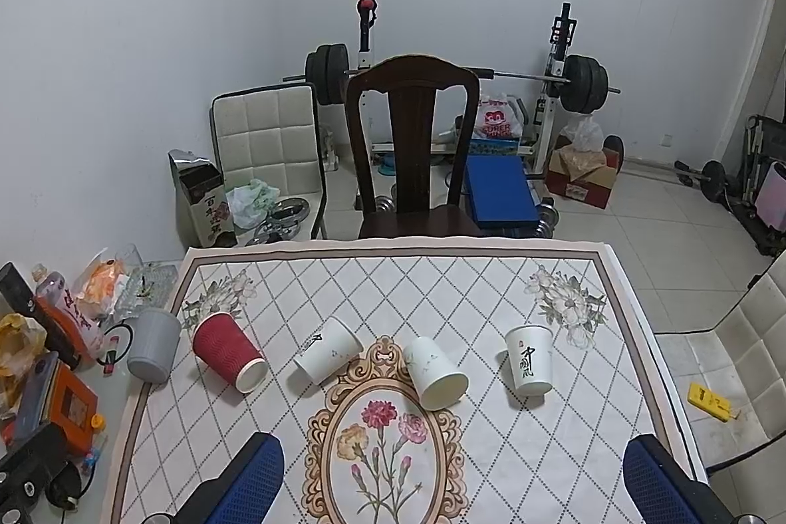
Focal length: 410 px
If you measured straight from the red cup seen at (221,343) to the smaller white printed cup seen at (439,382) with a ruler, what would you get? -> approximately 33.2 cm
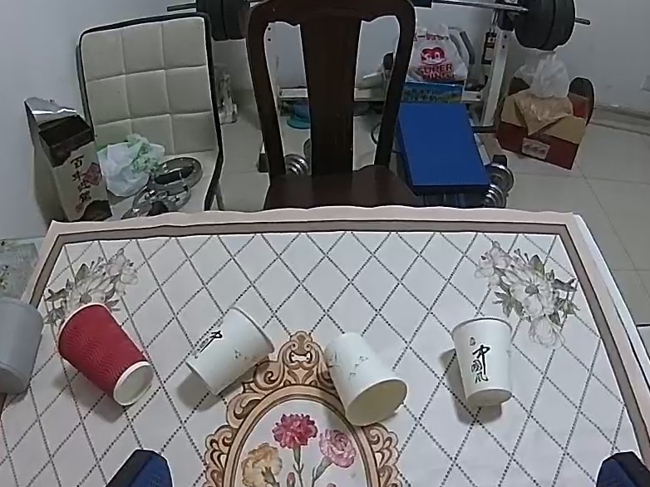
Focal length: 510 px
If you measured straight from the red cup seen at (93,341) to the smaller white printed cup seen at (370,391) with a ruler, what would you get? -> approximately 33.2 cm
